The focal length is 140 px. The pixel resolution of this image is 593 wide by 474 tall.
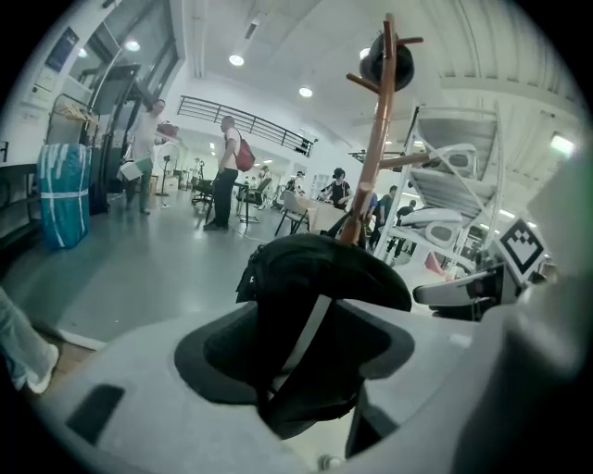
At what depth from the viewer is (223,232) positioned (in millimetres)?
1910

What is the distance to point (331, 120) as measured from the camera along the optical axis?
562.9cm

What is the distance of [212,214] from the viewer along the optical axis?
8.443ft

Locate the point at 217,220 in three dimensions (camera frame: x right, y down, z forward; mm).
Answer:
(-1270, -210, 2060)

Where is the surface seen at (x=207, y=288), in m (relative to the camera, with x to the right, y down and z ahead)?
(-0.665, 0.407, 0.897)

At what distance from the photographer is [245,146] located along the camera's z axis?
1637mm

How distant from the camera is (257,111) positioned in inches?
171.12

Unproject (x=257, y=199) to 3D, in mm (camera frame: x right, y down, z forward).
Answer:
(-832, -727, 2841)

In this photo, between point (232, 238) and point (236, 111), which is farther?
point (236, 111)

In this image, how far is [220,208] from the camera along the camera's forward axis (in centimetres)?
196.6

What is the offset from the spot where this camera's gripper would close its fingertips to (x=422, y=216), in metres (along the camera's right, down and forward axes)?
(0.761, -0.161, 0.567)

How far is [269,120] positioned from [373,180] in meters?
6.535

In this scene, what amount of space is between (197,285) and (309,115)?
7601mm

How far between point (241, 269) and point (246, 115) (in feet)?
19.585

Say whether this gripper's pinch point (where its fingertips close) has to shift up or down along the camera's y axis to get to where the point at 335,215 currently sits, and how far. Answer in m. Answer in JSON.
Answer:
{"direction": "up", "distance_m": 0.361}

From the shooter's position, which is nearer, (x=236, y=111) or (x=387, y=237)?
(x=387, y=237)

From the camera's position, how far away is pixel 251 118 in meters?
4.430

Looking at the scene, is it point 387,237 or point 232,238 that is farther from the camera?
point 232,238

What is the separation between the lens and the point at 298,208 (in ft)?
6.459

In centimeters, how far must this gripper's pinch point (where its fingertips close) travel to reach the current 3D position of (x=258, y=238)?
202.6

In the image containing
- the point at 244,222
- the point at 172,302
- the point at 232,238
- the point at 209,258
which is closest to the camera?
the point at 172,302

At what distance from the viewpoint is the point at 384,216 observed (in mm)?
3304

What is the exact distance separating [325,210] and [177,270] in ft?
6.344

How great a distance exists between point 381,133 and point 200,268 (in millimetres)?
1420

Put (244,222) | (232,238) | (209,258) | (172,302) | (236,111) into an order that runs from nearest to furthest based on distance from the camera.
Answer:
(172,302) < (209,258) < (232,238) < (244,222) < (236,111)

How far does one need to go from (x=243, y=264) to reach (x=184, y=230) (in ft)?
3.656

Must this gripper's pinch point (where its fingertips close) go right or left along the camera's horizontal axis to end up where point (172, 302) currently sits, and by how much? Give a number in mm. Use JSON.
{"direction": "left", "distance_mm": 806}
